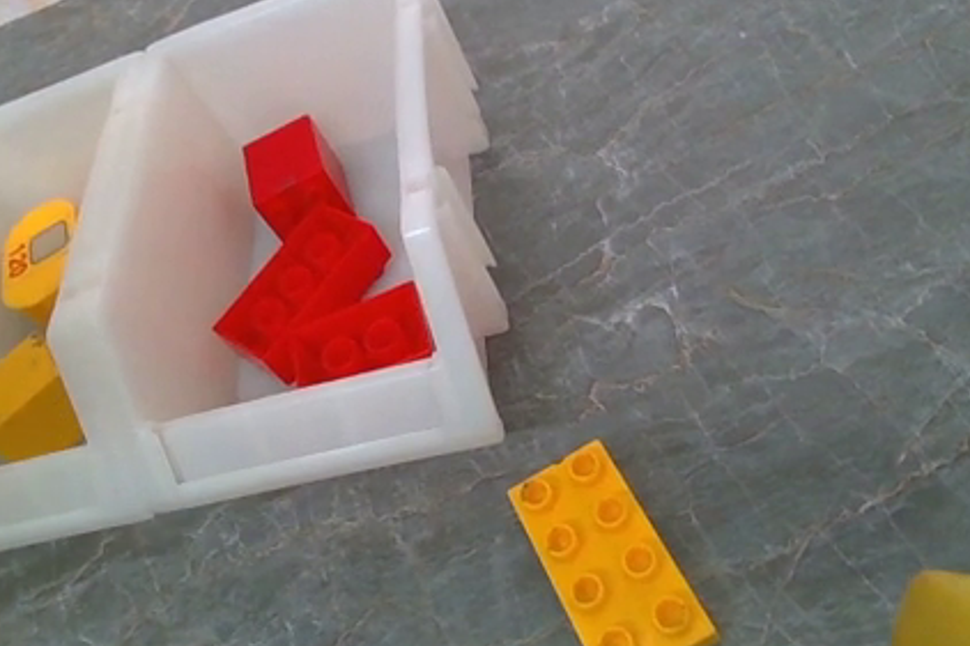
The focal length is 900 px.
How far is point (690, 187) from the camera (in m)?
0.32
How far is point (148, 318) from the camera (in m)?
0.30
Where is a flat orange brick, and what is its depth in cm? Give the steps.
Position in the image: (617, 568)
Endpoints: (558, 596), (660, 537)
Size in the image = √((660 − 558)² + (596 − 537)²) = 118 px
Actual size ≈ 3.2 cm
Depth = focal length × actual size / size in the image = 900 × 3.2 / 118 = 24.4 cm
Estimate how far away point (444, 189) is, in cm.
26.3
